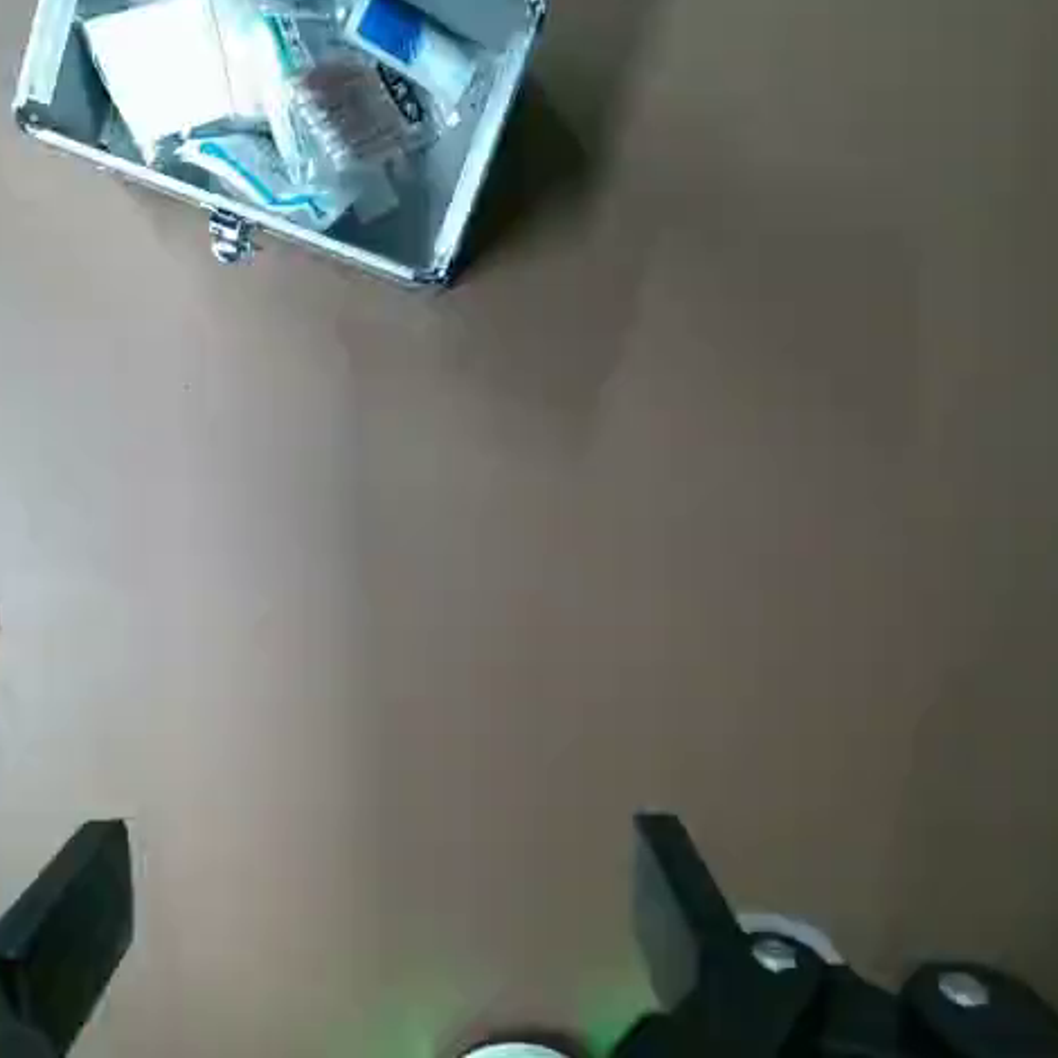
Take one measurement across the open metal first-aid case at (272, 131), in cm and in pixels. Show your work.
Actual size ≈ 25.8 cm
Edge pixels: (25, 131), (503, 131)
Size in pixels = 503 - 25 = 478 px
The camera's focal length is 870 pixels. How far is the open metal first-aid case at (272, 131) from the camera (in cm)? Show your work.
Distance from the camera = focal length × actual size / size in pixels = 870 × 25.8 / 478 = 47.0 cm
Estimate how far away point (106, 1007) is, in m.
0.71
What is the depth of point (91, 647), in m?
0.65
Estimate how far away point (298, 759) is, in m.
0.67
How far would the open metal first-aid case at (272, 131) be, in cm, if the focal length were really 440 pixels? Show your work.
Distance from the camera = focal length × actual size / size in pixels = 440 × 25.8 / 478 = 23.7 cm
